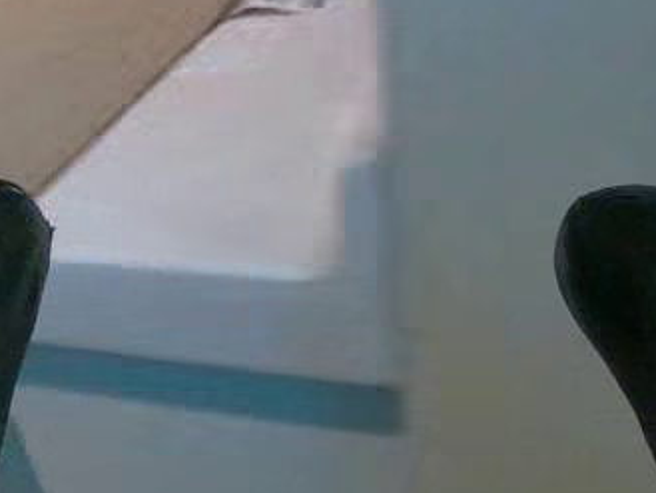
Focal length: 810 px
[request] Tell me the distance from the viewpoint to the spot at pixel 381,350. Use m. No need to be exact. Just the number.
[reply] 0.22
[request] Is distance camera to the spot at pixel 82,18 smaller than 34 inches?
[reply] yes
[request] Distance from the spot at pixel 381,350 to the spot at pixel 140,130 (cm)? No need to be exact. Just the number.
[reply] 14
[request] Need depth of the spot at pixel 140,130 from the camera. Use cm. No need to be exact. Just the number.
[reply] 30
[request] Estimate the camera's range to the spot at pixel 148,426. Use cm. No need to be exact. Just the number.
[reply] 28
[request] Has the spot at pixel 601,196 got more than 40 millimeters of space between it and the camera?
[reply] yes
